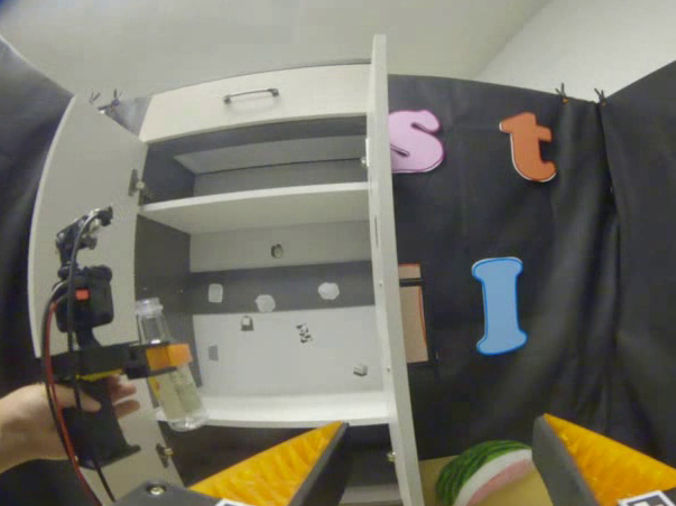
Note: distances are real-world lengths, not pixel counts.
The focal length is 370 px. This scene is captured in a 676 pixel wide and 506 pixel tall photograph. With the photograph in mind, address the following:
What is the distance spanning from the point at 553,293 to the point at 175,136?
3.721ft

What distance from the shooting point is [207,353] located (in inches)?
35.81

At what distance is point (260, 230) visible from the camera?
94.5 centimetres

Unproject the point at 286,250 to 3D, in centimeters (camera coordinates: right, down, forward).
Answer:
(-13.5, -0.9, 93.2)

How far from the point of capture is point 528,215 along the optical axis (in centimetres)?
100.3

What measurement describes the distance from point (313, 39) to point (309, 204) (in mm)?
2040

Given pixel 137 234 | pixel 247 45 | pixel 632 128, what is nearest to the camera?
pixel 137 234

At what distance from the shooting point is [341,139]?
2.562 ft

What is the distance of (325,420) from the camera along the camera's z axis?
601mm

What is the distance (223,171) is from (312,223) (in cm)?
31.6

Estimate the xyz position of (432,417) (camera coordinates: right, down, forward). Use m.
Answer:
(0.257, 0.557, 0.943)

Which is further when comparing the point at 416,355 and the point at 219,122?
the point at 416,355

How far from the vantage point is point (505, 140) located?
1032mm

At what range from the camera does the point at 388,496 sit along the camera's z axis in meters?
0.580

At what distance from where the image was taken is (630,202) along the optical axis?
2.943 ft

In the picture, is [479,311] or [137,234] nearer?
[137,234]

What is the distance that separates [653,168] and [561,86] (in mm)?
558

